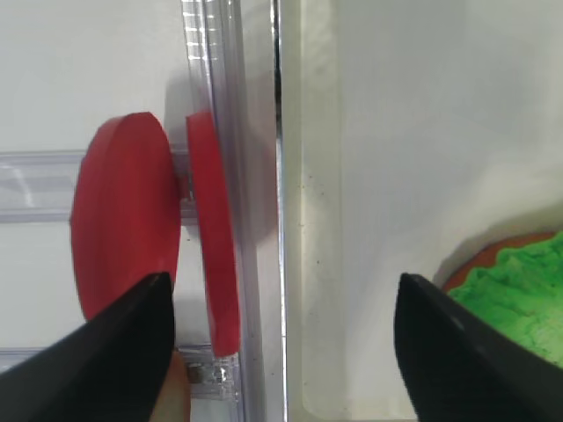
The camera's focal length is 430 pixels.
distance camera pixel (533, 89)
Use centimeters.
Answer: Roughly 17.4 centimeters.
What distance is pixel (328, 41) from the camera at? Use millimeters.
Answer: It's about 169 millimeters away.
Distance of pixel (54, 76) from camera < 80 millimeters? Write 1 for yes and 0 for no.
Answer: 0
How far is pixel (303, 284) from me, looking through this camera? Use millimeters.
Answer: I'd say 219 millimeters.
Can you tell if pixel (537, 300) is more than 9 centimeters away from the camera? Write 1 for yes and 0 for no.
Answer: 1
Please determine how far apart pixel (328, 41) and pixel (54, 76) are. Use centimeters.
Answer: approx 11.1 centimeters
